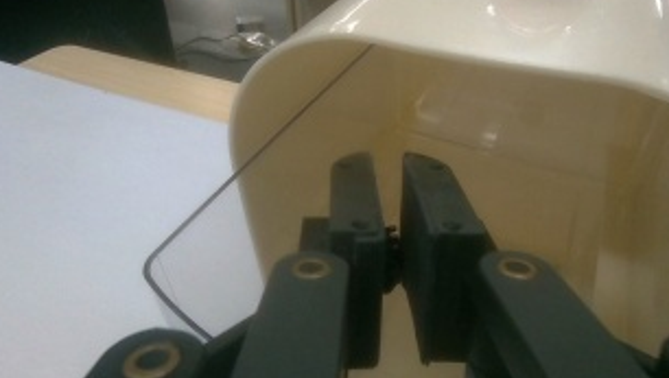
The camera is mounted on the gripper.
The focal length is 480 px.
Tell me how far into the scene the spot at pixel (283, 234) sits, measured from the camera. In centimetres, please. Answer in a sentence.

The depth is 17.0 cm.

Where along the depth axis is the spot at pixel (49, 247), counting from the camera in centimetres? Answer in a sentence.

The depth is 34.8 cm.

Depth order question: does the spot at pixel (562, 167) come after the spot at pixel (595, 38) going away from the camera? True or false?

True

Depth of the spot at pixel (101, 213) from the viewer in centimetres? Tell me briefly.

Estimated at 37.1 cm.

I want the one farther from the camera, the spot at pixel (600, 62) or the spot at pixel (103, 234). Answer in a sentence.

It would be the spot at pixel (103, 234).

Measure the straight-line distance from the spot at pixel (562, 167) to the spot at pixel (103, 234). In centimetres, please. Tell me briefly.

Just about 31.2 cm.

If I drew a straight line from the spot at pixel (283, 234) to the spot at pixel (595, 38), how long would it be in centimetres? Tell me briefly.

approx 12.0 cm

